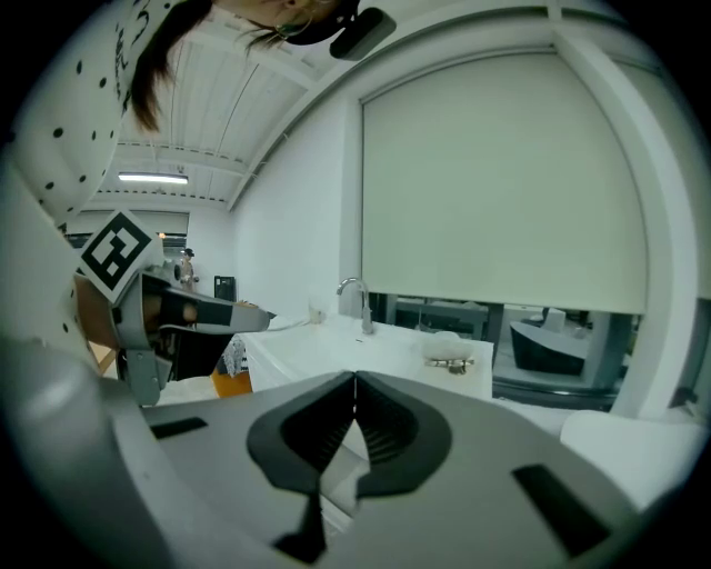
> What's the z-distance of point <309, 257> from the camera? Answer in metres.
1.147 metres
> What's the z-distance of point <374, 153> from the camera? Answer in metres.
0.972 metres
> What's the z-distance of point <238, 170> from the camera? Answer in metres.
2.090 metres
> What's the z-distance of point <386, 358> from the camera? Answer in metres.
0.584 metres
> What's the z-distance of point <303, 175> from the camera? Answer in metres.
1.207 metres
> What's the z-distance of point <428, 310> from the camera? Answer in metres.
1.371 metres
